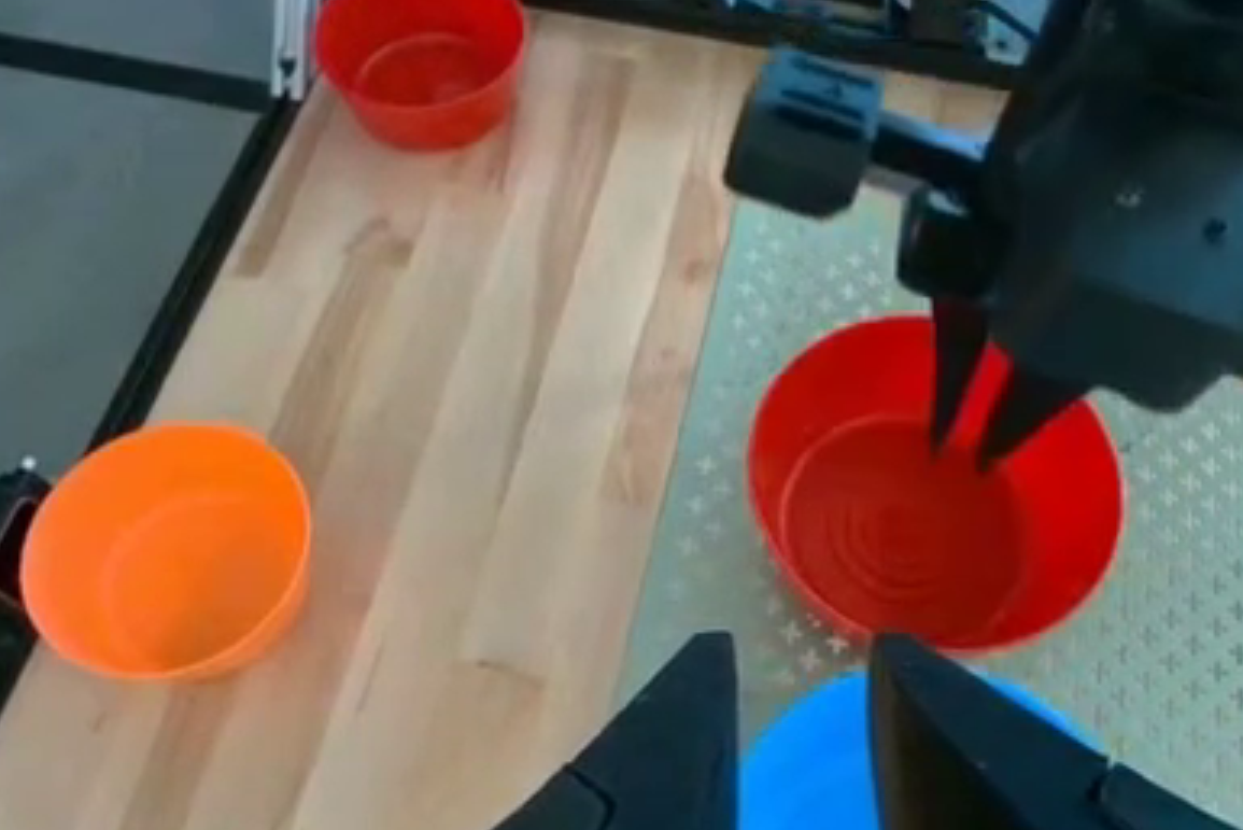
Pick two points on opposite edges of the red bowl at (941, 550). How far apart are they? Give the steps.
True size ≈ 11.8 cm
Edge pixels: (760, 411), (1098, 580)
Apparent size = sqrt((1098 - 760)^2 + (580 - 411)^2) = 378 px
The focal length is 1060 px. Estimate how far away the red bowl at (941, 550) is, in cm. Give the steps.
Depth = focal length * true size / apparent size = 1060 * 11.8 / 378 = 33.1 cm
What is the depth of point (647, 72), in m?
0.646
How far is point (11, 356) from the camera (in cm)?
145.1
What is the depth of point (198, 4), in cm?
176.0
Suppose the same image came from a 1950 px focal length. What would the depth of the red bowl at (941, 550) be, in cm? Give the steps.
Depth = focal length * true size / apparent size = 1950 * 11.8 / 378 = 60.9 cm
